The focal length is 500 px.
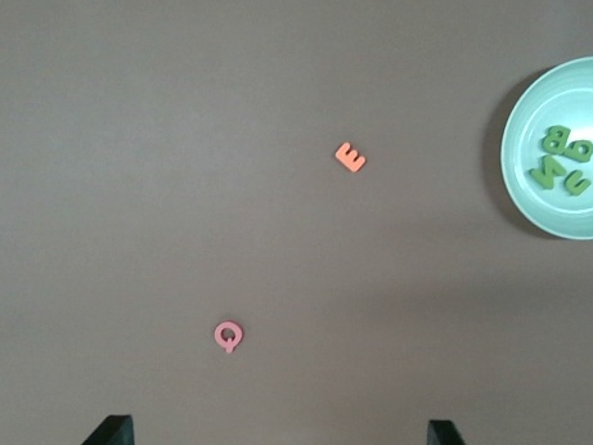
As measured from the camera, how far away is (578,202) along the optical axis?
56.8 cm

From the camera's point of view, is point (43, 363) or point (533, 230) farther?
point (43, 363)

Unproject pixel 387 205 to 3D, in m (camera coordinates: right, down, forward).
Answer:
(0.108, -0.020, 0.585)

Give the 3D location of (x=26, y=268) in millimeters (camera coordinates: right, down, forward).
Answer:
(-328, 56, 612)

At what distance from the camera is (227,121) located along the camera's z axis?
1.920 feet

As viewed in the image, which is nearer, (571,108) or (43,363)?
(571,108)

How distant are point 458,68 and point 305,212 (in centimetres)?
23.8

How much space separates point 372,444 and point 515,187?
1.179 ft

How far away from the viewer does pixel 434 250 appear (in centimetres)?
58.7

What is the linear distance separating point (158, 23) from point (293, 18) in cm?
15.2

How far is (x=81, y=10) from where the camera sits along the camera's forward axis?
1.909ft

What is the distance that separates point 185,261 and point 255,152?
15.5cm

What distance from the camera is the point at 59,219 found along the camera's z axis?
1.983ft

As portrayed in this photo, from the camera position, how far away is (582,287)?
583mm

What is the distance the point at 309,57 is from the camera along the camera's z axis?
0.575 meters

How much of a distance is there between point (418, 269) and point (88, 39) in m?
0.464

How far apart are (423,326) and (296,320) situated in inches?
6.11

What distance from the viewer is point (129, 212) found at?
60.0cm

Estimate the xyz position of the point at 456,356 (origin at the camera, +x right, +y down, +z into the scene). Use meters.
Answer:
(0.197, 0.166, 0.597)

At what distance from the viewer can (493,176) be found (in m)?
0.577
